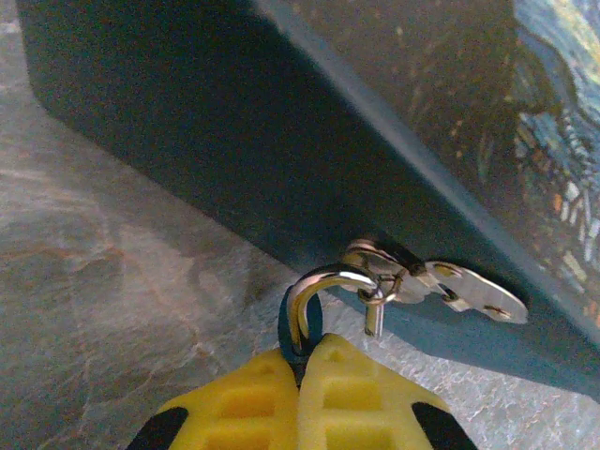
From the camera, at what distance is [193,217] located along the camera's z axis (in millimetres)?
102

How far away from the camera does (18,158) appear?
0.082m

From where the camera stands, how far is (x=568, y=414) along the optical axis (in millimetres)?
209

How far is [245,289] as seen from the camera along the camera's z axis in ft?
0.357

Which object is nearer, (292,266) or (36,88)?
(36,88)

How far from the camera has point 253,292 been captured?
0.110 m

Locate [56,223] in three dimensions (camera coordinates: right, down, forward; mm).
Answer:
(-55, -1, 85)

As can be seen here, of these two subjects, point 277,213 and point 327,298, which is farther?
point 327,298

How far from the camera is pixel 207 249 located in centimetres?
10.4

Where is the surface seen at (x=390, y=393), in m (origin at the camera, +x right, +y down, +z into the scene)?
(0.018, 0.031, 0.068)

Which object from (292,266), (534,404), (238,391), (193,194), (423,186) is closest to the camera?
(423,186)

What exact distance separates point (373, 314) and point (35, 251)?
7.8cm

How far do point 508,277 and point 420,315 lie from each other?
0.141 ft

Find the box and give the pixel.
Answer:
(187, 122)

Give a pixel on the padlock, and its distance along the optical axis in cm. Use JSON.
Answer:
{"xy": [328, 274], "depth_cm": 7.6}

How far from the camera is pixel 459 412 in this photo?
0.518 feet

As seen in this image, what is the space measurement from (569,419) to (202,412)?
9.44 inches

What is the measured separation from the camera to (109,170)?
0.092 m
